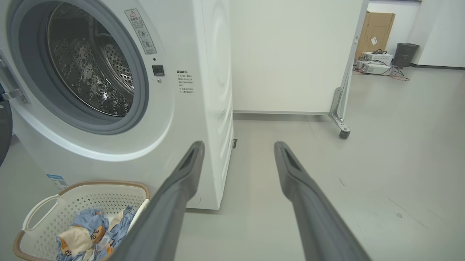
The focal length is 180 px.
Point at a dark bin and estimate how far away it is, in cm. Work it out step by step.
Pixel: (405, 54)
Edge pixels: (395, 53), (412, 58)
Apparent span = sqrt((412 - 395)**2 + (58 - 53)**2) = 18 px
Physical span ~ 21.8 cm
Depth = focal length * physical span / apparent span = 180 * 21.8 / 18 = 218.0 cm
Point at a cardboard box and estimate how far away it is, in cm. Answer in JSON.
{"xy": [374, 33], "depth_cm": 244.2}
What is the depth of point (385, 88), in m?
1.602
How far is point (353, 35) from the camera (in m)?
0.825
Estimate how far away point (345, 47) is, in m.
0.856
